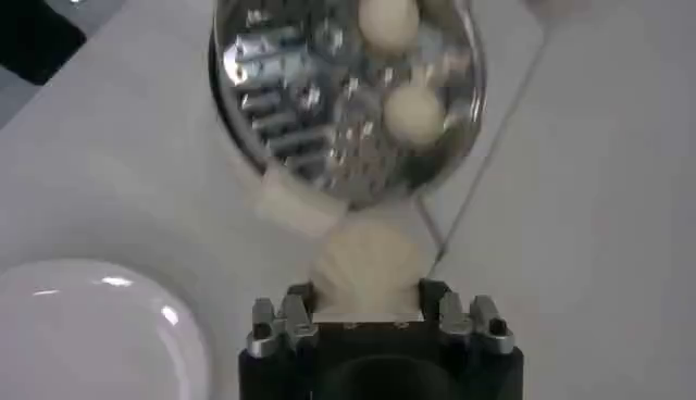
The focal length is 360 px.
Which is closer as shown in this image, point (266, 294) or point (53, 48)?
point (266, 294)

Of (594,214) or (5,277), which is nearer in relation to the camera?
(5,277)

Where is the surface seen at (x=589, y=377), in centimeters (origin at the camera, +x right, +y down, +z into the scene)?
(49.3, 35.5, 72.1)

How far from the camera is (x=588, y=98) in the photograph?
0.786 meters

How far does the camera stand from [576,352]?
2.348ft

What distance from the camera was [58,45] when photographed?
0.793m

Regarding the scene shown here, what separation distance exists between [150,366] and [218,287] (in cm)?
12.1

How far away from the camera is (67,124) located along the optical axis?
428 mm

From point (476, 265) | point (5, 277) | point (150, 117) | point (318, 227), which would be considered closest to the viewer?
point (318, 227)

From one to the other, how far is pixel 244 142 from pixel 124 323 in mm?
277

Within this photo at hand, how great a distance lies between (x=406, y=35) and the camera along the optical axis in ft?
1.361

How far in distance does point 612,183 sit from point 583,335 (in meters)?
0.349

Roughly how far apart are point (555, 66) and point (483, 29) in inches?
7.11

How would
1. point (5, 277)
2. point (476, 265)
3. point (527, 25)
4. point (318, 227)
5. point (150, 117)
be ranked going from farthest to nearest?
point (527, 25)
point (476, 265)
point (150, 117)
point (5, 277)
point (318, 227)

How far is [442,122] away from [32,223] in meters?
0.488

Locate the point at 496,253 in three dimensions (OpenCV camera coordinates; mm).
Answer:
(272, 91, 659)

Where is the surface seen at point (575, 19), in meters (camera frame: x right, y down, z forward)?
(0.471, -0.389, 0.732)

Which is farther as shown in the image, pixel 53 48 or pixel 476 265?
pixel 53 48

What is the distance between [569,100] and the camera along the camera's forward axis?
2.495ft

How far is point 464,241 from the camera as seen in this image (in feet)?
2.090

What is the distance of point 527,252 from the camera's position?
0.690m

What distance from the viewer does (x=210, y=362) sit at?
1.489 feet

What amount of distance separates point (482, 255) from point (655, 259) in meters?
0.527
